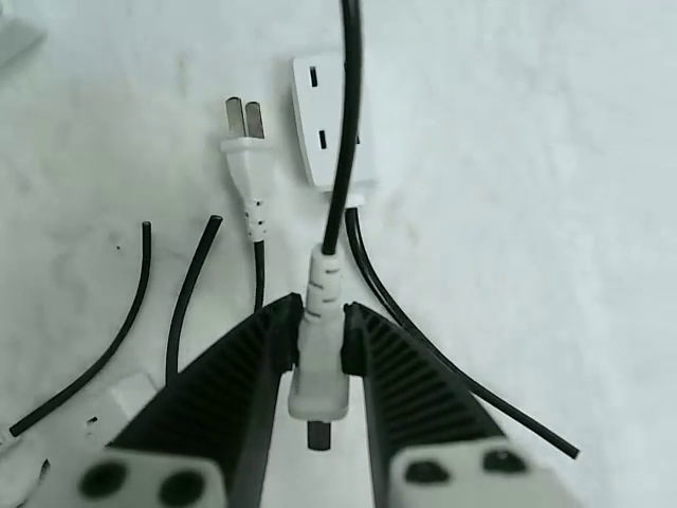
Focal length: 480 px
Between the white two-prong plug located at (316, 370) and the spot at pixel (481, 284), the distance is 8.8 centimetres.
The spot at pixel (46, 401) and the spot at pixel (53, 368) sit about 1.6 centimetres from each other.
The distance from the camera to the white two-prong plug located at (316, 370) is 12.7 centimetres.
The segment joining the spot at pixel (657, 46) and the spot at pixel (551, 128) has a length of 4.4 centimetres.
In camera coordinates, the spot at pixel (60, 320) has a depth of 21.7 centimetres.
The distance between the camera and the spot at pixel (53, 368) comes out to 22.1 centimetres.
